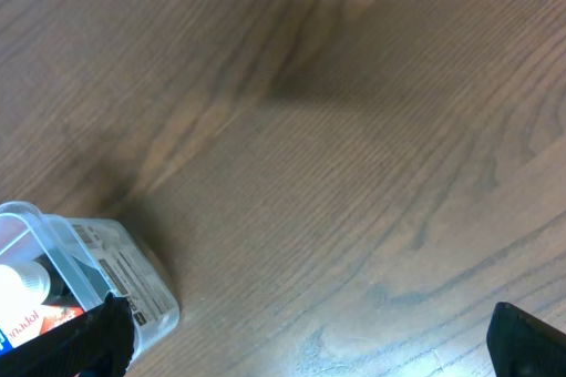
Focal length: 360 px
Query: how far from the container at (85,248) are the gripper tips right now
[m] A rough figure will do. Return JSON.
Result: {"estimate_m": 0.21}
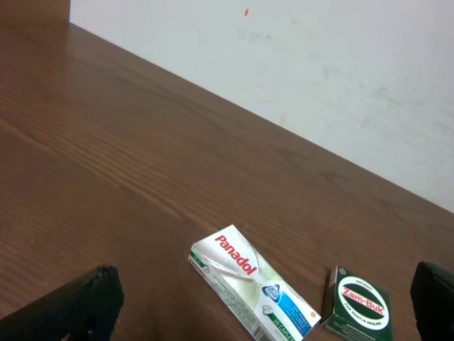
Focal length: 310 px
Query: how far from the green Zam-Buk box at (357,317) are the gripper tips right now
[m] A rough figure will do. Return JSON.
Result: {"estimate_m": 0.23}
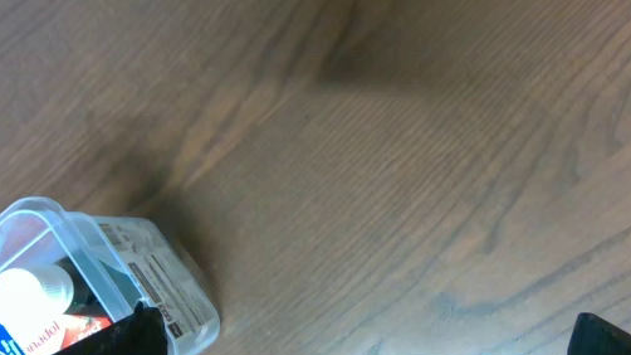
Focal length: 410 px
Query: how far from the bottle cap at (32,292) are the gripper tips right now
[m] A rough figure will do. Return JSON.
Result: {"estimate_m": 0.20}
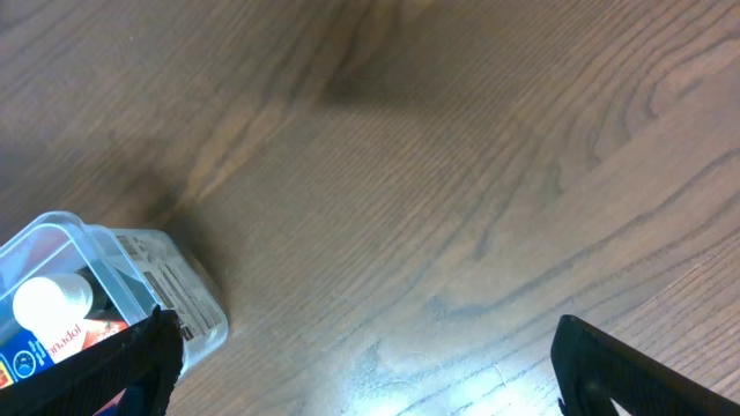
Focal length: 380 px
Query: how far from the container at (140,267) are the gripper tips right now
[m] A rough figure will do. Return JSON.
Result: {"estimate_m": 0.21}
